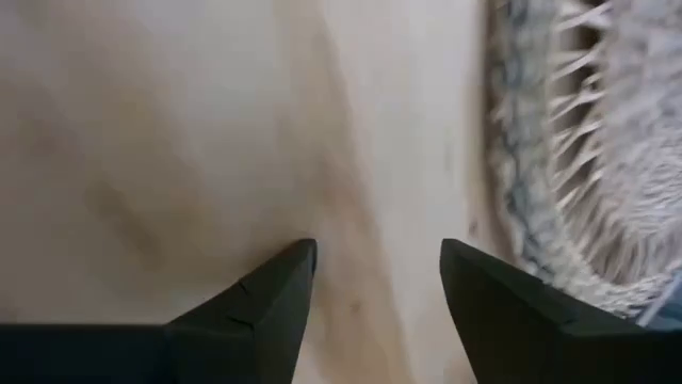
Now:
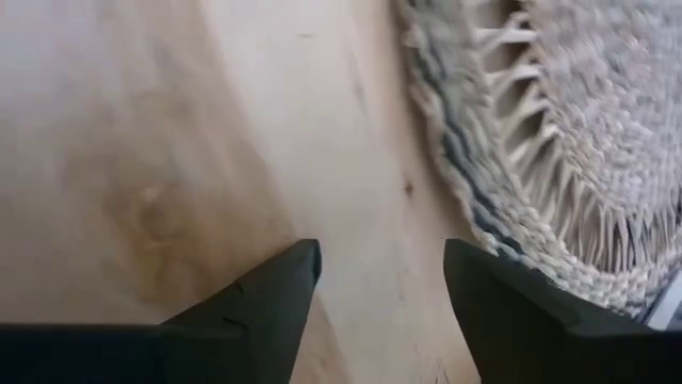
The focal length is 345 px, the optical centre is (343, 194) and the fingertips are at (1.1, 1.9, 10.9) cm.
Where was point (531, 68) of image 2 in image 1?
[593, 124]
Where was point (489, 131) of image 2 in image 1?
[547, 185]
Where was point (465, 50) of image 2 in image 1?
[541, 118]
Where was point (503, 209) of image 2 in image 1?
[546, 245]
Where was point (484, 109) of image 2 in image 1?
[547, 166]
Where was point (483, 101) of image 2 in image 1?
[547, 159]
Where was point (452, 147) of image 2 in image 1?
[514, 201]
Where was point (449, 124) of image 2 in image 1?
[516, 180]
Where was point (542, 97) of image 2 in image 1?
[595, 148]
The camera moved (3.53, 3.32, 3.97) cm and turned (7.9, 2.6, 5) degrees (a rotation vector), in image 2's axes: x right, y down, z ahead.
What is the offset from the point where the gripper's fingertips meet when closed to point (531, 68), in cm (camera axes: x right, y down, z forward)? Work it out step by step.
In image 1: (593, 124)
Lens distortion: small
Corrected for the turn = (593, 124) rotated by (-7.9, -2.6, -5) degrees = (560, 154)
Shift in y = 154 - 68 = 86 px
Pixels from centre = 154 - 194 = -40 px
Depth = (focal length · move down - pixels from centre · move ahead) / shift = (345 · 3.32 - (-40) · 3.97) / 86 = (1145.4 - (-158.8)) / 86 = 1304.2 / 86 = 15.2 cm
Right of the camera = (x - centre x) · depth / focal length = (531 - 343) · 15.2 / 345 = 8.3 cm
Down from the camera = (y - centre y) · depth / focal length = (68 - 194) · 15.2 / 345 = -5.6 cm
Offset = (right, down, depth) - fingertips = (8.3, -5.6, 15.2) - (1.1, 1.9, 10.9) = (7.2, -7.5, 4.3) cm
Between the fingers? no
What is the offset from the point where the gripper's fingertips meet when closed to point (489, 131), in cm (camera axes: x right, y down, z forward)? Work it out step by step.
In image 1: (547, 185)
Lens distortion: small
Corrected for the turn = (547, 185) rotated by (-7.9, -2.6, -5) degrees = (527, 216)
Shift in y = 216 - 131 = 85 px
Pixels from centre = 216 - 194 = 22 px
Depth = (focal length · move down - pixels from centre · move ahead) / shift = (345 · 3.32 - 22 · 3.97) / 85 = (1145.4 - 87.34) / 85 = 1058.06 / 85 = 12.4 cm
Right of the camera = (x - centre x) · depth / focal length = (489 - 343) · 12.4 / 345 = 5.2 cm
Down from the camera = (y - centre y) · depth / focal length = (131 - 194) · 12.4 / 345 = -2.3 cm
Offset = (right, down, depth) - fingertips = (5.2, -2.3, 12.4) - (1.1, 1.9, 10.9) = (4.1, -4.2, 1.5) cm
Between the fingers? no
